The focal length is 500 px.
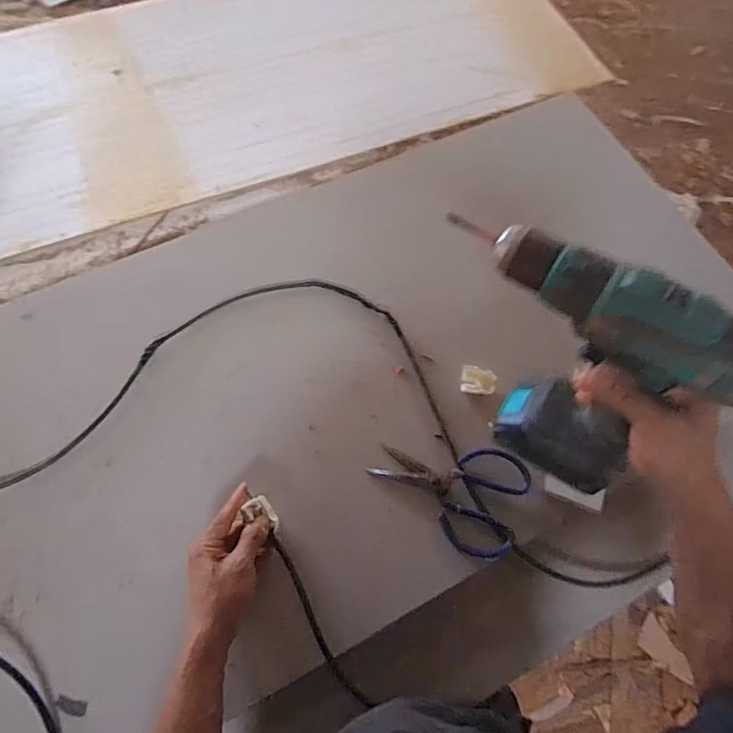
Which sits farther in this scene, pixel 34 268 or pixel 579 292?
pixel 34 268

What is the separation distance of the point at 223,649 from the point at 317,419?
276 mm

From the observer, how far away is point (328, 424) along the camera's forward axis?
25.45 inches

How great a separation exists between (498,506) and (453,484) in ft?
0.197

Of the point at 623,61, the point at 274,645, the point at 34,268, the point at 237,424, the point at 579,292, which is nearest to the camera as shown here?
the point at 579,292

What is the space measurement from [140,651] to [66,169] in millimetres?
759

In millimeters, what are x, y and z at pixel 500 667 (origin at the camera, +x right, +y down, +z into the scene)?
(157, 352, 572)

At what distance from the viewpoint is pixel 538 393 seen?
1.491ft

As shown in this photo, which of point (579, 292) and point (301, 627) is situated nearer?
point (579, 292)

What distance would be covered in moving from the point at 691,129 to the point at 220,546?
226.2 centimetres

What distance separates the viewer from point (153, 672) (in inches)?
21.56

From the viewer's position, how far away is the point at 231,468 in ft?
2.084

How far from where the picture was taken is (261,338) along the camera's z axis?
2.269ft

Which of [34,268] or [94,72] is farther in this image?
[94,72]

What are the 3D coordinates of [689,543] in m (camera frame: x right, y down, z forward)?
(0.251, 0.138, 0.375)

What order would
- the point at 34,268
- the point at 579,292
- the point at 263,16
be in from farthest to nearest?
1. the point at 263,16
2. the point at 34,268
3. the point at 579,292

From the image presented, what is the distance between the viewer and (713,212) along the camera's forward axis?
1.837 meters

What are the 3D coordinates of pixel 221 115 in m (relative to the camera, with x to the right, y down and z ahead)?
(-0.255, -0.444, 0.904)

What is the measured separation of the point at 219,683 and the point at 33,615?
10.09 inches

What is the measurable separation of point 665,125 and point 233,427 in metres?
2.123

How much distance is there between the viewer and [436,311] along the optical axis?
0.972 meters

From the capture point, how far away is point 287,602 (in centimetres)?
55.6

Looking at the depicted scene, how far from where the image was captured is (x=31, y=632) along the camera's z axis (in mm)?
561
